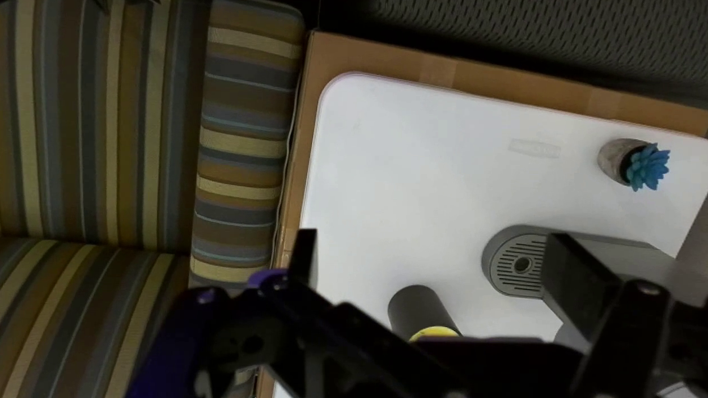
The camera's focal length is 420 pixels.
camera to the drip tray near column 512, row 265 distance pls 0.611m
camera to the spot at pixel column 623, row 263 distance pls 0.537m
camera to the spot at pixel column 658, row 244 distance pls 0.664m
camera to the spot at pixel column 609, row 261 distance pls 0.538m
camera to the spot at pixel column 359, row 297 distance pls 0.638m
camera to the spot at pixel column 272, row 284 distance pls 0.113m
